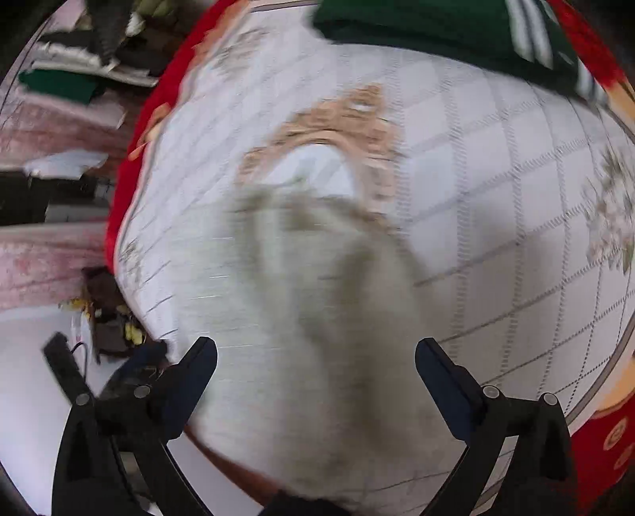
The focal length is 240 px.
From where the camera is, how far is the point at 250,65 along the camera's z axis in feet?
1.34

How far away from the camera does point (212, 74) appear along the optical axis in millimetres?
464

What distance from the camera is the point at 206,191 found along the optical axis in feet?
1.47

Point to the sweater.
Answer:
[302,333]
